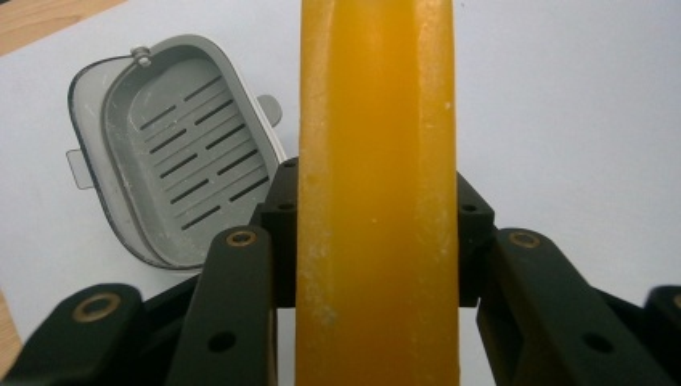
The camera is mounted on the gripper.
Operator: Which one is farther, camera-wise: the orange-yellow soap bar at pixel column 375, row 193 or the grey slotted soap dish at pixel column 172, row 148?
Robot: It's the grey slotted soap dish.
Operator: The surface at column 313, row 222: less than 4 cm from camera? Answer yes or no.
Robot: No
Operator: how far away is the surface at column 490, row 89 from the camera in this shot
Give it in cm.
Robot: Somewhere near 24.9 cm.
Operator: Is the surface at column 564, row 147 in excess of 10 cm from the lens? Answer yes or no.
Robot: Yes
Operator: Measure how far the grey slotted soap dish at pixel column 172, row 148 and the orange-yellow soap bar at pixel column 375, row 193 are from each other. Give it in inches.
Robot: It comes to 6.2 in.
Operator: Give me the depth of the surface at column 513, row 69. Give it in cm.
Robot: Somewhere near 25.4 cm.
